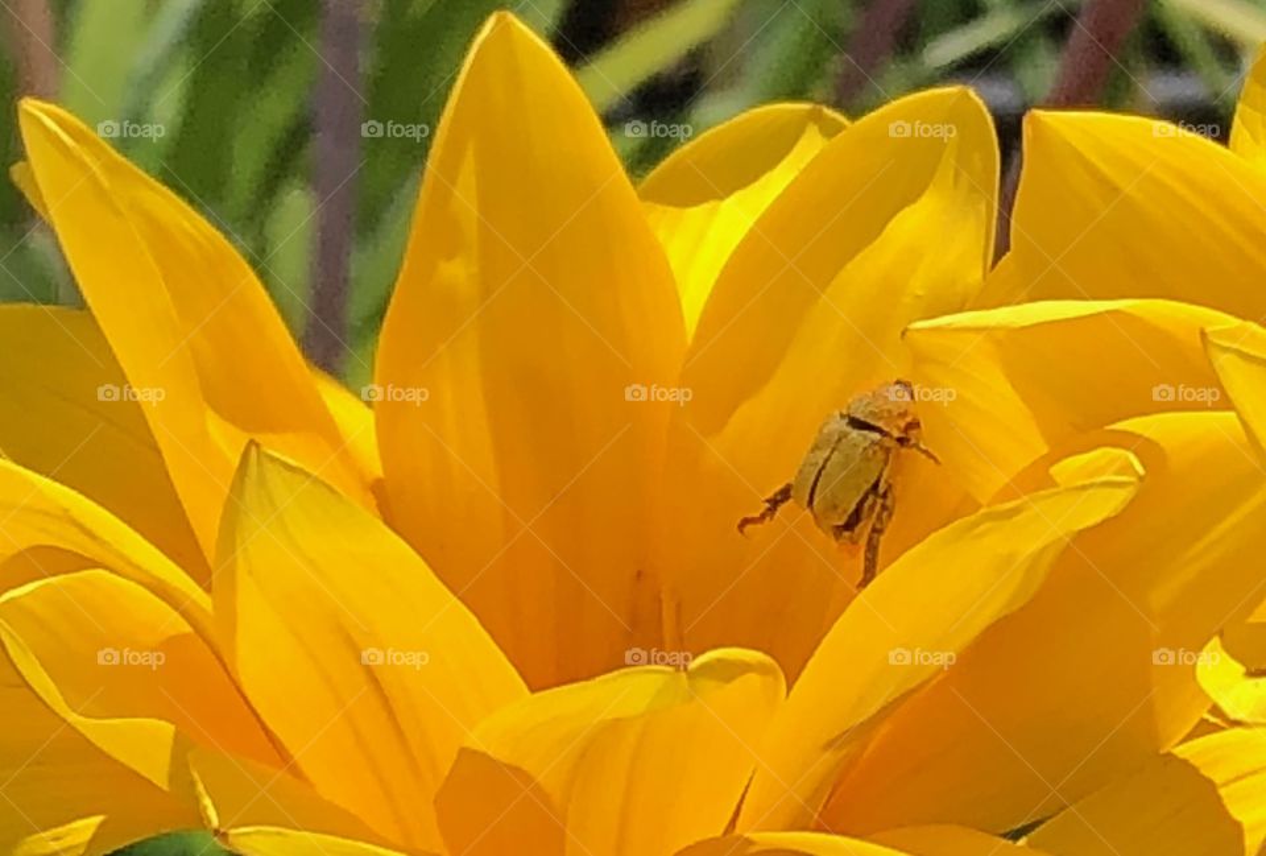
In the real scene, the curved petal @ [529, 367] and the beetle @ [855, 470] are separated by 1.8 centimeters, point to point.
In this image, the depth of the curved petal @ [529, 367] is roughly 14.8 centimeters.
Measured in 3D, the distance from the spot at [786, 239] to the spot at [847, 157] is 0.5 centimeters.
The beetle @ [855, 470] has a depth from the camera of 13.9 centimeters.
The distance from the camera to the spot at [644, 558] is 15.3 centimeters.
